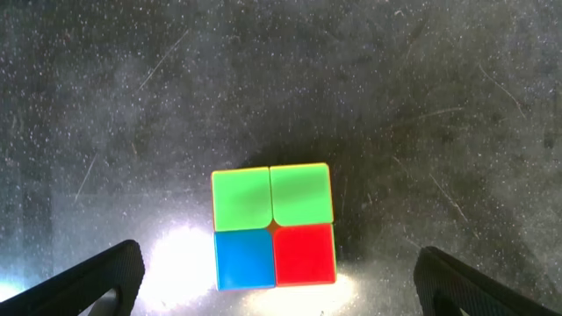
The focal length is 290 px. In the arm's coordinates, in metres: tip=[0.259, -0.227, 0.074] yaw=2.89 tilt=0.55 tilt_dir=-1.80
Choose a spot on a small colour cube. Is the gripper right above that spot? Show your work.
Small colour cube: pixel (303, 242)
Going straight down, the gripper lands at: (281, 236)
Error right in the image ≈ 0.009 m
Error up in the image ≈ -0.002 m
Image right, in the arm's axes = (cos(yaw), sin(yaw)) = (cos(2.89), sin(2.89)) = (-0.969, 0.249)
Image up, in the arm's axes = (-sin(yaw), cos(yaw)) = (-0.249, -0.969)
Move = error right × image right + error up × image up = 0.009 × (-0.969, 0.249) + (-0.002) × (-0.249, -0.969) = (-0.008, 0.004) m
New position = tip + move = (0.259, -0.227) + (-0.008, 0.004) = (0.251, -0.223) m
Length of the move = √((-0.008)² + 0.004²) = 0.009 m
Lined up (within 0.02 m)? 0.009 < 0.02, so yes
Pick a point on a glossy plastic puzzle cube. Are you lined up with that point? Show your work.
Glossy plastic puzzle cube: pixel (272, 201)
Going straight down, the gripper lands at: (281, 236)
Error right in the image ≈ -0.005 m
Error up in the image ≈ 0.014 m
Image right, in the arm's axes = (cos(yaw), sin(yaw)) = (cos(2.89), sin(2.89)) = (-0.969, 0.249)
Image up, in the arm's axes = (-sin(yaw), cos(yaw)) = (-0.249, -0.969)
Move = error right × image right + error up × image up = -0.005 × (-0.969, 0.249) + 0.014 × (-0.249, -0.969) = (0.001, -0.015) m
New position = tip + move = (0.259, -0.227) + (0.001, -0.015) = (0.260, -0.242) m
Length of the move = √(0.001² + (-0.015)²) = 0.015 m
Lined up (within 0.02 m)? 0.015 < 0.02, so yes
